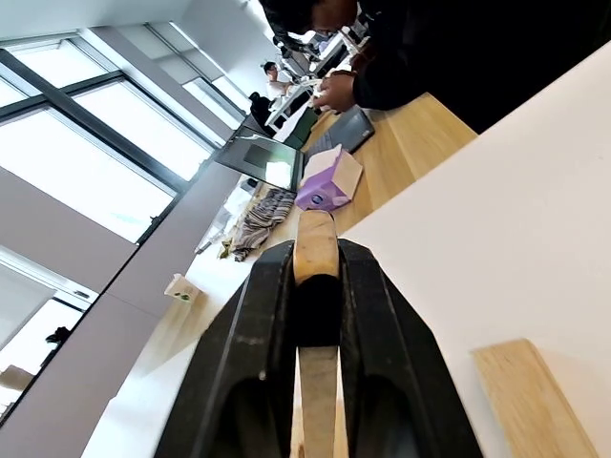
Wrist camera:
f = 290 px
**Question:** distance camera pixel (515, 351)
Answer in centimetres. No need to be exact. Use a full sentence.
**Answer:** From the viewpoint of this photo, pixel (515, 351) is 18 cm away.

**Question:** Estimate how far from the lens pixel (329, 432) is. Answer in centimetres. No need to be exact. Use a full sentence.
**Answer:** The range from the camera to pixel (329, 432) is 10 cm.

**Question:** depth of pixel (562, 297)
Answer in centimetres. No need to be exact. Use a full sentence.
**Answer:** Pixel (562, 297) lies at roughly 19 cm from the camera.

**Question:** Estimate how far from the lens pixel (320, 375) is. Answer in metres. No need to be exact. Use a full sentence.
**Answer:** Pixel (320, 375) appears at a camera distance of 0.09 m.

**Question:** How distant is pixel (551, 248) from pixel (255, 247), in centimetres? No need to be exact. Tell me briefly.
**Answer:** Straight-line distance, pixel (255, 247) to pixel (551, 248): 67 cm.

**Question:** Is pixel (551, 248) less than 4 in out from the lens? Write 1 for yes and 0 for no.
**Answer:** 0

